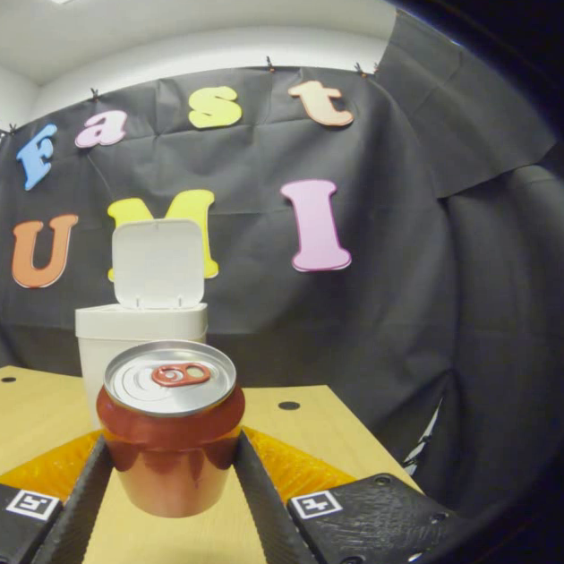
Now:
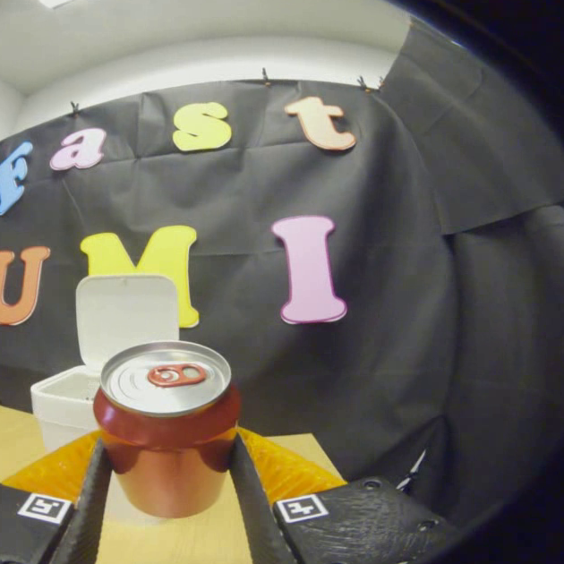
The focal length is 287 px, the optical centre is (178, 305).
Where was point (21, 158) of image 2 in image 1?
[46, 139]
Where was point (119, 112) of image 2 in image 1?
[137, 96]
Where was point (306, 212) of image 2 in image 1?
[311, 177]
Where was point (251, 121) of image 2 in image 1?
[258, 102]
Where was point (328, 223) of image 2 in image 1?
[330, 185]
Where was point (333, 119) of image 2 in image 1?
[332, 99]
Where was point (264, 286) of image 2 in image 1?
[276, 240]
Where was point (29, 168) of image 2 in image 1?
[54, 147]
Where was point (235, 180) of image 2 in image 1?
[247, 151]
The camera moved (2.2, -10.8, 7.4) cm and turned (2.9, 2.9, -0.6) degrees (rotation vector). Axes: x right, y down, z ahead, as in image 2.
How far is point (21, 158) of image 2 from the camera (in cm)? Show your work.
Match in image 1: (46, 139)
Lens distortion: too large to triangulate
Depth ≈ 92.7 cm
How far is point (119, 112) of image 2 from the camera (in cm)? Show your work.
Match in image 1: (137, 96)
Lens distortion: too large to triangulate
Depth ≈ 84.9 cm
